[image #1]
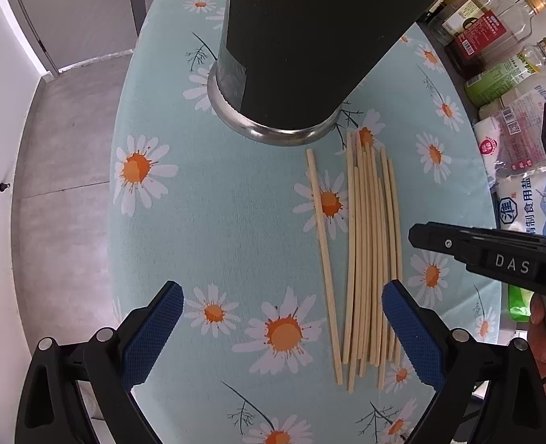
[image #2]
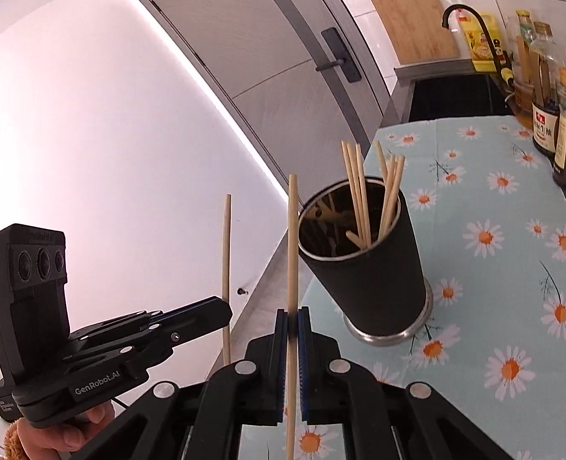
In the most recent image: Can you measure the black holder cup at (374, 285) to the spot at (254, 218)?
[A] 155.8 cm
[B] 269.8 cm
[A]
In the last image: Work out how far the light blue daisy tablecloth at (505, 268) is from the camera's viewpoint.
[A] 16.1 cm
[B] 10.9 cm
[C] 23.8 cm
[C]
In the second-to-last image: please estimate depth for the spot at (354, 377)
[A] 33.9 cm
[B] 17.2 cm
[B]
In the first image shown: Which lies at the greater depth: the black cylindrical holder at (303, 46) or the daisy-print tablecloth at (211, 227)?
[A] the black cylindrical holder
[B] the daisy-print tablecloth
[B]
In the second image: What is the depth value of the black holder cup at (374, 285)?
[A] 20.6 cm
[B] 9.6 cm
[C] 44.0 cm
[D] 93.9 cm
[A]
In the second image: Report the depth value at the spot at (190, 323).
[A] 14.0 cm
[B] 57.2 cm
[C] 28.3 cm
[A]
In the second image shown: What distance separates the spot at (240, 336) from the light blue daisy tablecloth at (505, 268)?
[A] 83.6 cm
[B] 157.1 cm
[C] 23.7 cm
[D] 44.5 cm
[B]
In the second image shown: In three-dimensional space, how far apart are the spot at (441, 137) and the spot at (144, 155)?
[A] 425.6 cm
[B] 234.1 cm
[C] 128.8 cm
[C]
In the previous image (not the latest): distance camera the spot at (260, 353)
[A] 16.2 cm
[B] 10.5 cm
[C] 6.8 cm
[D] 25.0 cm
[A]
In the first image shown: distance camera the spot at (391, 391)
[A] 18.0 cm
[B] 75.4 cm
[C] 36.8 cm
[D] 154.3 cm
[A]
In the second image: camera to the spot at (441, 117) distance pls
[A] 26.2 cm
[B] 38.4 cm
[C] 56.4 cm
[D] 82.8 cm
[D]
